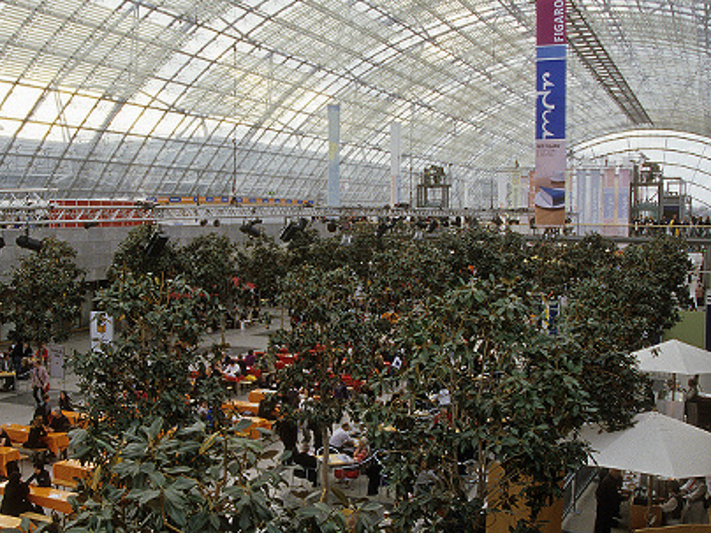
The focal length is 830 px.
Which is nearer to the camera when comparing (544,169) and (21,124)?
(544,169)

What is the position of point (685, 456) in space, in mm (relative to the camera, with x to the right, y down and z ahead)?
(4077, 2364, 10777)

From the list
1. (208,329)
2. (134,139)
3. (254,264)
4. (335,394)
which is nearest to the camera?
(208,329)

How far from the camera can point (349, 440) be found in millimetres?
15604

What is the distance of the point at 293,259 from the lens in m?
25.7

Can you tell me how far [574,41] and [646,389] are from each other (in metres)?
38.6

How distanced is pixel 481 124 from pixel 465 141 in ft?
9.72

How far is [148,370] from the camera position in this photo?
28.8 ft

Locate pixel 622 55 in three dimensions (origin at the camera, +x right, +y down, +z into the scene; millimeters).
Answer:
(16874, -13473, 54665)

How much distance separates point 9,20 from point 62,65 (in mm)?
3668

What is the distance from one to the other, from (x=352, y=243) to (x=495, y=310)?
21.9 m

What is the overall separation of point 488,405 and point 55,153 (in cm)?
2993

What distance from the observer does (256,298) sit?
23.4 m

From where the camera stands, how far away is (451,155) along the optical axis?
237 feet

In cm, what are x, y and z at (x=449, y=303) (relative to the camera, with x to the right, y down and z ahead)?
(85, 34, 771)

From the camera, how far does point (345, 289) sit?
44.0 feet

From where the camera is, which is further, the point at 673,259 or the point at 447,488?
the point at 673,259

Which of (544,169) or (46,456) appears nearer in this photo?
(46,456)

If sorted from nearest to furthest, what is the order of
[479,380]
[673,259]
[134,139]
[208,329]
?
[479,380] → [208,329] → [673,259] → [134,139]

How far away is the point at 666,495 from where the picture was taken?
13.5 m

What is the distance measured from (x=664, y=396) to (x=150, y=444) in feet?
57.6

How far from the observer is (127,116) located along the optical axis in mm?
35142

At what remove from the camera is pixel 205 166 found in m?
42.9
